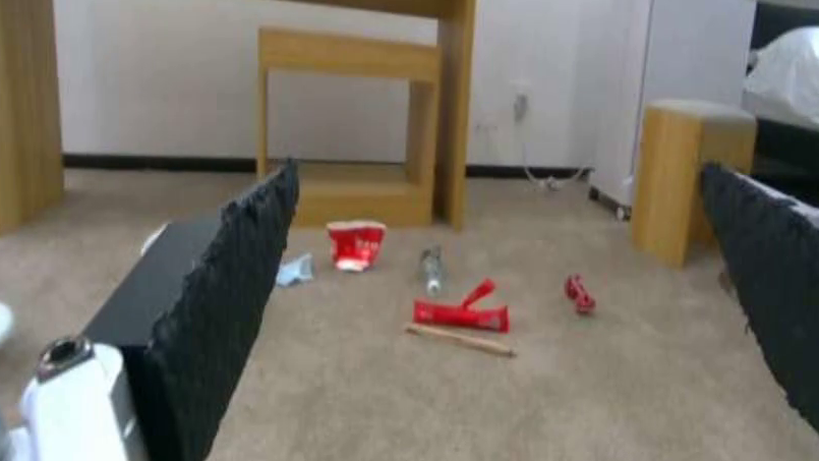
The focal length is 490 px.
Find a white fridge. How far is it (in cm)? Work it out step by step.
Pixel: (680, 32)
Opposite edges: (607, 41), (746, 64)
Apparent size = sqrt((746 - 607)**2 + (64 - 41)**2) = 141 px
Physical size ~ 56.7 cm
Distance from the camera = focal length * physical size / apparent size = 490 * 56.7 / 141 = 197.0 cm
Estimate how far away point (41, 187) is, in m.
1.495
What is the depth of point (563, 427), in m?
0.883
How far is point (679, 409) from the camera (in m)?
0.960
